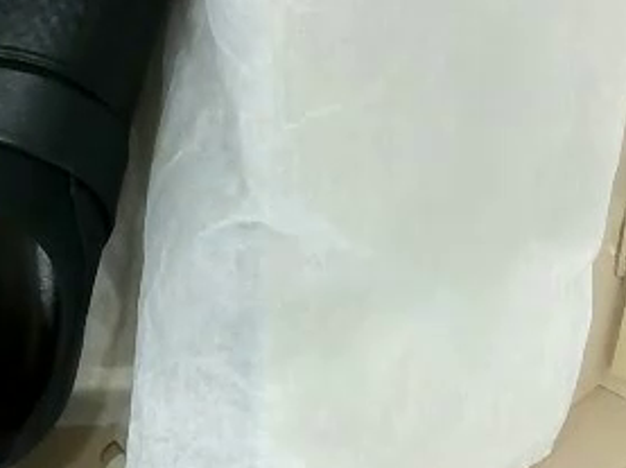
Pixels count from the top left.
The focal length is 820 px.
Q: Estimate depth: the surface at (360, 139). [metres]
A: The surface at (360, 139) sits about 0.203 metres away.
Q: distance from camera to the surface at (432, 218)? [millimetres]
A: It's roughly 234 millimetres from the lens.
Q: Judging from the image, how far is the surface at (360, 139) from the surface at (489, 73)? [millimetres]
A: It comes to 55 millimetres.
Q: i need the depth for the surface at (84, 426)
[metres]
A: Depth: 0.310 metres.
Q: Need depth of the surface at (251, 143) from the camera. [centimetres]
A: It's 18.4 centimetres away.
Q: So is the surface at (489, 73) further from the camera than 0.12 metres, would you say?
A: Yes.
